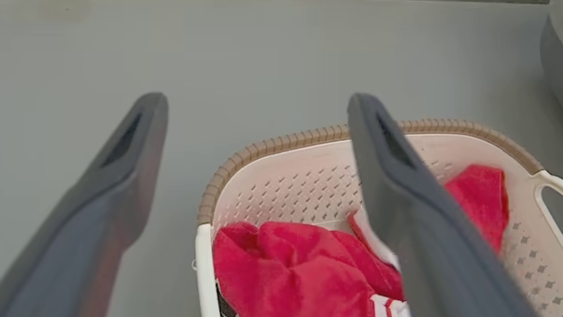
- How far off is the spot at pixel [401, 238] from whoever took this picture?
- 8.1 centimeters
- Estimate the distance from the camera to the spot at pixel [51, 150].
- 44.0 centimeters
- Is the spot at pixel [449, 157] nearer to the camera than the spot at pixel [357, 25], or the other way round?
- The spot at pixel [449, 157]
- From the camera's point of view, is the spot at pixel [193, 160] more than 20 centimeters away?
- Yes
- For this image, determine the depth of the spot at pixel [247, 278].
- 34.2 centimeters
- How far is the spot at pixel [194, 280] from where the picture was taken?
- 42.1 centimeters
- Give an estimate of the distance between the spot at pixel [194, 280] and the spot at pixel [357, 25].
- 41.1 centimeters
